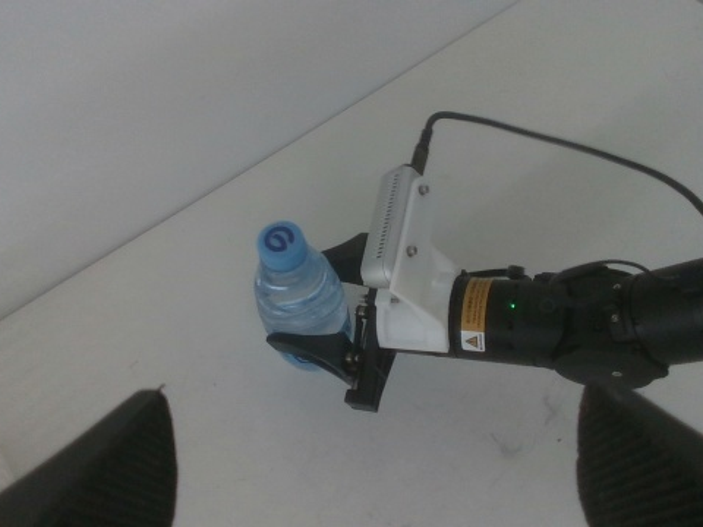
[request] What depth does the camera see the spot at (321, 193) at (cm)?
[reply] 66.5 cm.
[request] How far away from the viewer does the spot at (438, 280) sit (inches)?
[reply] 16.3 in.
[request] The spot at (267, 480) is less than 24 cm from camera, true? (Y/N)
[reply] N.
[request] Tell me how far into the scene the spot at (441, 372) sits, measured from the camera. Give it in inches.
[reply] 21.8 in.
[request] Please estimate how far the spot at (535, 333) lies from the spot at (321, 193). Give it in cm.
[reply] 32.2 cm.
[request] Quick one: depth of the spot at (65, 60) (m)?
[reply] 0.483 m.
